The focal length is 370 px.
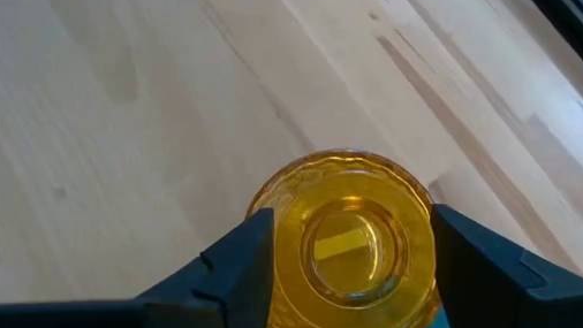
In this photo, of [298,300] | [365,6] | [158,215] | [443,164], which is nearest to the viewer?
[298,300]

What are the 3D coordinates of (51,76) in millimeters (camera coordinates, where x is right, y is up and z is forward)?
(-133, 49, 217)

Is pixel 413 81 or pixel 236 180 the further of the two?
pixel 413 81

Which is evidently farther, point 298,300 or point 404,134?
point 404,134

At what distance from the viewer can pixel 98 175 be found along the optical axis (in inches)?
8.14

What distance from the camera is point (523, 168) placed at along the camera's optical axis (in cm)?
27.0

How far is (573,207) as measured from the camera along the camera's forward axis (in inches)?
10.44

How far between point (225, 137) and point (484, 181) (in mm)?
187

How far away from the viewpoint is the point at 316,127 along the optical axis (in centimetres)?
26.7

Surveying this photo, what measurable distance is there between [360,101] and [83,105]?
6.93 inches

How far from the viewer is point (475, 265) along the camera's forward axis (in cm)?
7.5

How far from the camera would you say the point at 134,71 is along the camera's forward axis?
0.724 feet

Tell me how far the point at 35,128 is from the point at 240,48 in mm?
138

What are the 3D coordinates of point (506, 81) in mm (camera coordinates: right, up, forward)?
(170, 66, 286)

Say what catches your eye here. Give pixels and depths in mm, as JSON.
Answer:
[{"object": "amber vase", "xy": [350, 254], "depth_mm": 103}]

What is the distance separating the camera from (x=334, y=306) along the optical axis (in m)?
0.10

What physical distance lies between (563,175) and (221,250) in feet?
0.96

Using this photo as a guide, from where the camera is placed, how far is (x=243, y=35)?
28.2 cm
